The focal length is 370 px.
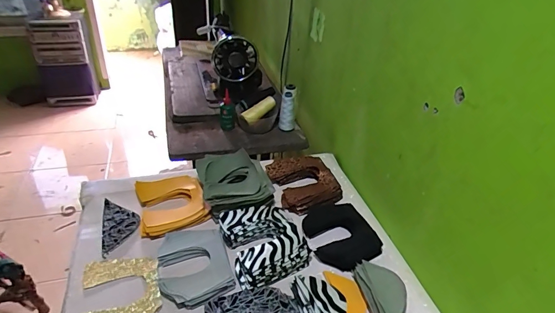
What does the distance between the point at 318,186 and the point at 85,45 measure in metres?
2.341

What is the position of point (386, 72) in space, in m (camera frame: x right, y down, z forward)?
(0.213, -0.163, 0.730)

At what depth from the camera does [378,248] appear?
0.710m

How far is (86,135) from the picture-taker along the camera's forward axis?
2295 mm

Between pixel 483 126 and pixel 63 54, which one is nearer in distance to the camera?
pixel 483 126

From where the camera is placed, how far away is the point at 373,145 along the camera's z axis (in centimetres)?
80.9

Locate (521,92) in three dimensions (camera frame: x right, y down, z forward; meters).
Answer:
(0.297, -0.078, 0.454)

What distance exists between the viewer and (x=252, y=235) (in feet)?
2.390

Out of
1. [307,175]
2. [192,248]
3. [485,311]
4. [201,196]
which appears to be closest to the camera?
[485,311]

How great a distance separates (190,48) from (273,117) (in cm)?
69.4

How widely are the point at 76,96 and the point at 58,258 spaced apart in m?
1.440

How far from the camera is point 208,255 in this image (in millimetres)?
684

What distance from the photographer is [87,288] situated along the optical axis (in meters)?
0.633

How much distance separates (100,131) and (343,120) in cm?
182.8

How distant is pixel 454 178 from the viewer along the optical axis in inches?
22.53

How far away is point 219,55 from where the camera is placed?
107.5cm

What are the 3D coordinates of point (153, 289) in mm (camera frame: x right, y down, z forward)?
(-209, 224, 632)

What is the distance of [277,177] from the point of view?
0.884 m

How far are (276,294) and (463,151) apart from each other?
1.189 ft

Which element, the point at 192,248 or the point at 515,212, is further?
the point at 192,248

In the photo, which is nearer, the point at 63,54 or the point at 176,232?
the point at 176,232

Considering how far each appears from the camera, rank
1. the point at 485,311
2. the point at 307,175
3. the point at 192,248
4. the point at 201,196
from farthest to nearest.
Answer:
the point at 307,175
the point at 201,196
the point at 192,248
the point at 485,311

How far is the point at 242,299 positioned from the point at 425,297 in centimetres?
31.5
